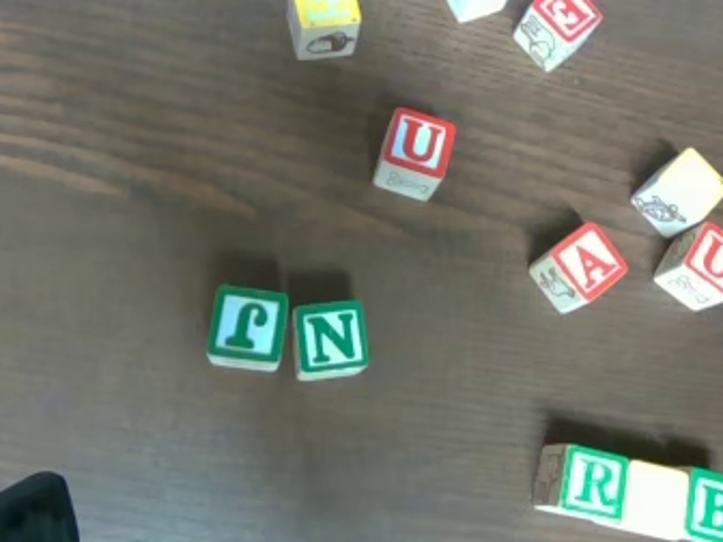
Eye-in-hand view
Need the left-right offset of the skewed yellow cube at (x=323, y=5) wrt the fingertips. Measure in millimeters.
I need to move sideways to line up with the skewed yellow cube at (x=323, y=5), and the move is 40 millimeters to the left.
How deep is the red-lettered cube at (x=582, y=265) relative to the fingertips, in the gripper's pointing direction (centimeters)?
Measured along the approach axis, the fingertips are short of the red-lettered cube at (x=582, y=265) by 22.7 centimeters.
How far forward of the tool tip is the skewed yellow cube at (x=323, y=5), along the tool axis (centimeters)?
Looking down the gripper's axis, the fingertips are behind the skewed yellow cube at (x=323, y=5) by 28.9 centimeters.
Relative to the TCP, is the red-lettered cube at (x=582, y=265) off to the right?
yes
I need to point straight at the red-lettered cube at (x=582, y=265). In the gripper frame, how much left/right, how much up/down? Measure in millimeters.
To center the red-lettered cube at (x=582, y=265) on the tool axis, the gripper moves 83 millimeters to the right and 72 millimeters down.
